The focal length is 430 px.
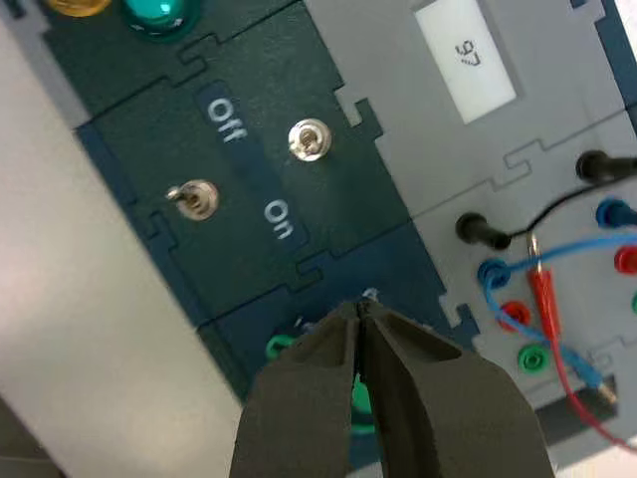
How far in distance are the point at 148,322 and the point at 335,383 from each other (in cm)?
24.4

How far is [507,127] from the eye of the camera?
0.575 feet

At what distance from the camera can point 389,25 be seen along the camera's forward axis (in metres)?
0.169

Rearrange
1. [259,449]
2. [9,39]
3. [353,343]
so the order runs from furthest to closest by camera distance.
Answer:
[9,39]
[353,343]
[259,449]

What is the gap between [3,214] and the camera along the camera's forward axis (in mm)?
281

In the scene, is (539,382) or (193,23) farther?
(539,382)

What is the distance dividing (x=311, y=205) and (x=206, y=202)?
0.045 m

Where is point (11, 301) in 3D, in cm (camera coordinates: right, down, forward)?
(-20.9, 4.2, 29.4)

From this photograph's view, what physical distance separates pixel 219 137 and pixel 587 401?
0.690ft

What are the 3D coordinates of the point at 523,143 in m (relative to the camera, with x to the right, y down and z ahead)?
(0.087, -0.041, 0.176)

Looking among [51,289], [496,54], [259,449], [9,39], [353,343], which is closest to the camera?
[259,449]

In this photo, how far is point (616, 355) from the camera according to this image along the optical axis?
0.192m

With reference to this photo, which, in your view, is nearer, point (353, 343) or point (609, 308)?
point (353, 343)

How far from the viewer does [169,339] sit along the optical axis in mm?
293

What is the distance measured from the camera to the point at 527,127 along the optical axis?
17.5 cm

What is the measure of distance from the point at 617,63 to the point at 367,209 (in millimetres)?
119

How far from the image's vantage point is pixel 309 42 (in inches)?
6.75

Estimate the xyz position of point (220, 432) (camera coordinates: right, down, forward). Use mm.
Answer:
(-70, 139, 305)

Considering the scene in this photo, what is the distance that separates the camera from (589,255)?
18.4 centimetres

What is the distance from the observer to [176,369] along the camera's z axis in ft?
0.974

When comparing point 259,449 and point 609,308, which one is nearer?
point 259,449

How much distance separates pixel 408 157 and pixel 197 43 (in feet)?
0.324

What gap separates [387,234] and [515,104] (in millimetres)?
76
